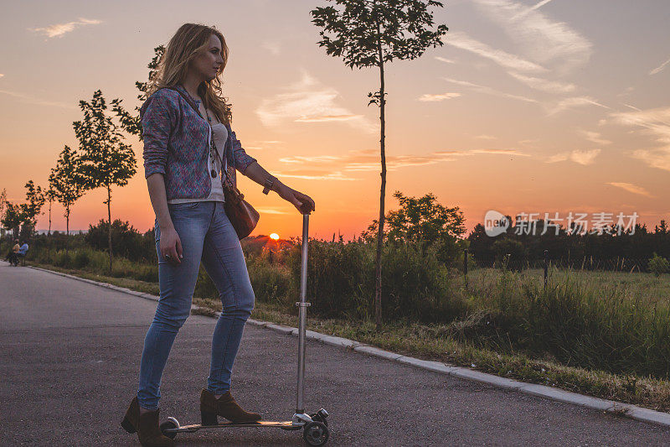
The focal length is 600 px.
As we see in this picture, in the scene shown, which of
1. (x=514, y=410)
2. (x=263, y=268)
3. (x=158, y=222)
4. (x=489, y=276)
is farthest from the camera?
(x=263, y=268)

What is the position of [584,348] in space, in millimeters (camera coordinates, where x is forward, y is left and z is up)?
(6871, -2870, -1433)

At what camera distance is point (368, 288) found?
966 centimetres

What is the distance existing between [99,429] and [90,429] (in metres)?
0.05

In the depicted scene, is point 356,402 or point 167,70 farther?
point 356,402

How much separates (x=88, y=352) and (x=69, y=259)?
27.1 metres

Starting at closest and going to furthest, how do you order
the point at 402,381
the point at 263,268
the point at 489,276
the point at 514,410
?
the point at 514,410 < the point at 402,381 < the point at 489,276 < the point at 263,268

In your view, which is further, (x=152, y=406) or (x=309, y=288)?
(x=309, y=288)

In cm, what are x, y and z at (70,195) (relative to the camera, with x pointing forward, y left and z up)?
(3675, 1623, 170)

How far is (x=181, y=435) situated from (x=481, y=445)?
1.71 m

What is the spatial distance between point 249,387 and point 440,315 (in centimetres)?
517

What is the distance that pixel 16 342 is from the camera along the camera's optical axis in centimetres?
709

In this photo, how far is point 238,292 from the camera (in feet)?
10.9

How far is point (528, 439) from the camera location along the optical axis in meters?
3.48

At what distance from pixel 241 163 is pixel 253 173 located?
0.09 m

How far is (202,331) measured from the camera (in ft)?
25.8

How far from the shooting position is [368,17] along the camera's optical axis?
795 centimetres

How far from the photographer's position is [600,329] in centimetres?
704

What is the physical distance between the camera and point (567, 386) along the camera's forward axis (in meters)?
4.64

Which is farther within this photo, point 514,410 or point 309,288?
point 309,288

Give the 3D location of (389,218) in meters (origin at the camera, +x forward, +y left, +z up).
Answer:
(70.31, -6.45, 0.59)

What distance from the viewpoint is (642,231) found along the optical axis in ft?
193

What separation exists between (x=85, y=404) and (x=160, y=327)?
4.89ft
